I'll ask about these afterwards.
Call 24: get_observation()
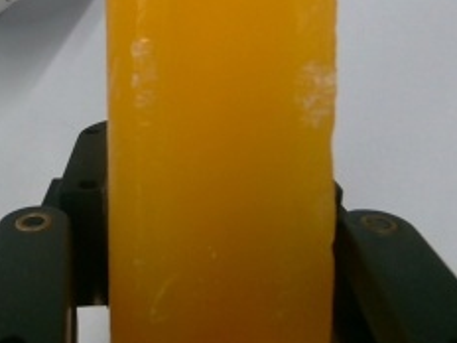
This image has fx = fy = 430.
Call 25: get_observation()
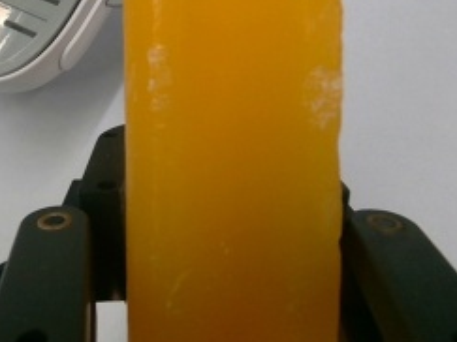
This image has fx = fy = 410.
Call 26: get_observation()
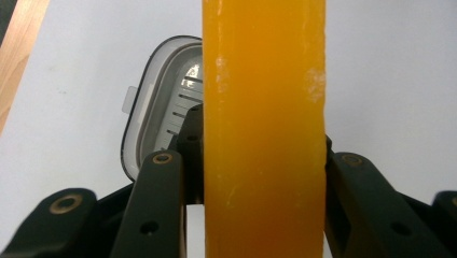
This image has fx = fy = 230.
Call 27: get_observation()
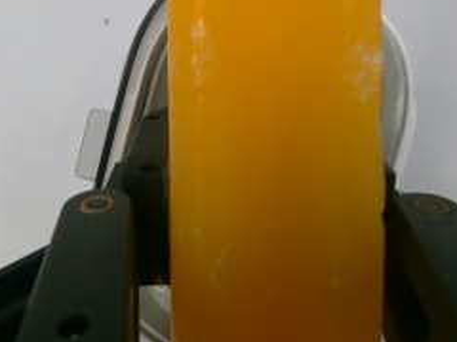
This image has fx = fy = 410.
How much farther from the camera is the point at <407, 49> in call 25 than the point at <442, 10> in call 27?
5.4 centimetres.
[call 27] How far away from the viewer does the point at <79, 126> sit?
18.1 centimetres.
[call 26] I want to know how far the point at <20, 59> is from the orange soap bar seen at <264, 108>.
33.0 centimetres.
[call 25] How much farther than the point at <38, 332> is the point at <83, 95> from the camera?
14.7 centimetres.
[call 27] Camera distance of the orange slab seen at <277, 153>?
6.9 centimetres.
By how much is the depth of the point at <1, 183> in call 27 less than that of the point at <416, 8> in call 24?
5.3 centimetres.
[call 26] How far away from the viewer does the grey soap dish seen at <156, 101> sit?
20.0 centimetres.
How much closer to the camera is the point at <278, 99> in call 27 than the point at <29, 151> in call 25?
12.3 centimetres.
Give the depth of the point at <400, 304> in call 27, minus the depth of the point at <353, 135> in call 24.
-14.9 centimetres.
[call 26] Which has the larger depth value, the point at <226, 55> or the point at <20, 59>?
The point at <20, 59>.
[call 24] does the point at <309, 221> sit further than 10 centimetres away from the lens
Nope.
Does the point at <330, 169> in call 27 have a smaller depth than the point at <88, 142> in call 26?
Yep.
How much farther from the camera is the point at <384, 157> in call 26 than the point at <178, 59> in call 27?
14.0 centimetres.
